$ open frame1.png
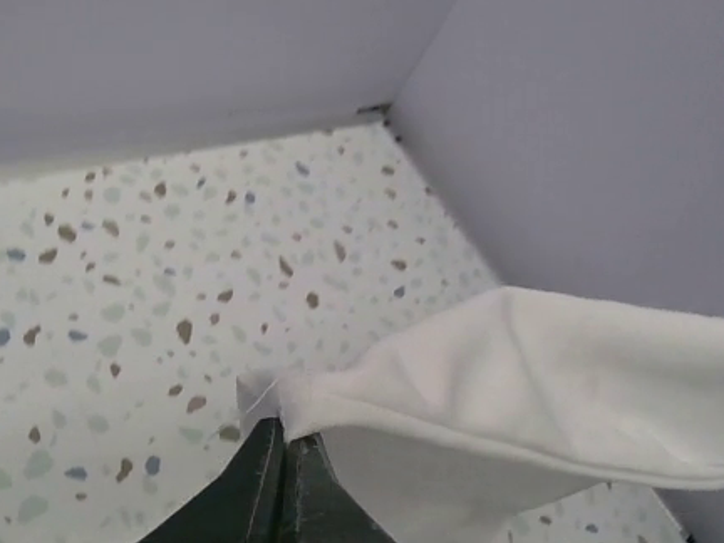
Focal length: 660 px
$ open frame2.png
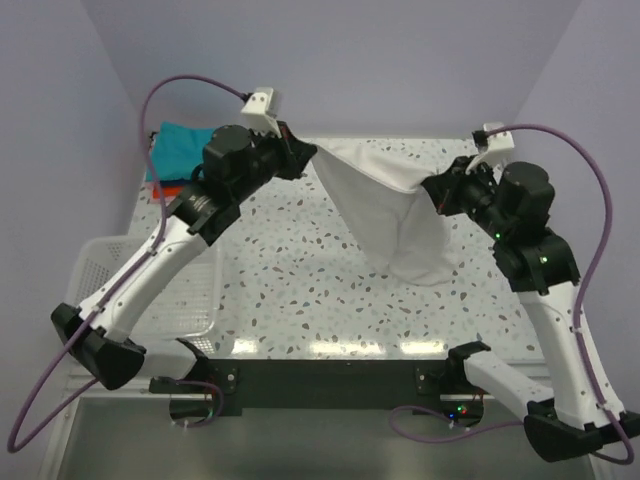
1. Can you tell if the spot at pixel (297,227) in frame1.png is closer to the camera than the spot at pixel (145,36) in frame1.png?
no
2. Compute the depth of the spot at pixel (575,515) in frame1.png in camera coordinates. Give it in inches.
about 25.7 in
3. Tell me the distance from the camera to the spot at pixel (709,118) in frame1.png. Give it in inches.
about 26.0 in
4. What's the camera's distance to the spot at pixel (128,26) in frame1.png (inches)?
about 22.5 in
